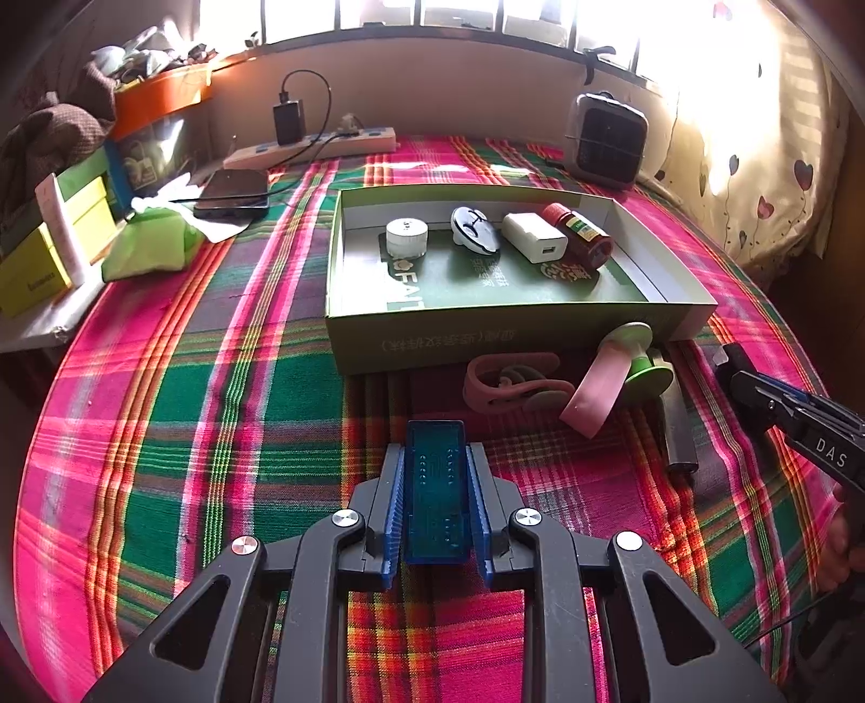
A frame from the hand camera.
Suppose a radar at the camera lens pinged once. Would the echo off the brown bottle at pixel <583, 236> arrive after the echo off the black plug? Answer in JSON.

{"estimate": "no"}

After rotating this photo by 360 degrees, is the brown bottle at pixel <583, 236> to the right or left of the phone? Answer in JSON.

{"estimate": "right"}

Using a depth slice that isolates whichever of the white charger and the dark flat bar is nearer, would the slice contain the dark flat bar? Answer in JSON.

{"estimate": "yes"}

If the robot must leave behind whichever item appears nearer the top of the photo, which of the dark flat bar or the white charger does it take? Answer in JSON.

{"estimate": "the dark flat bar"}

True or false: from the camera, it is false that the round white gadget is left of the phone? Answer in JSON.

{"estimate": "true"}

From the camera's view, the round white gadget is not on which side of the black plug: right or left? Answer in JSON.

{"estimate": "left"}

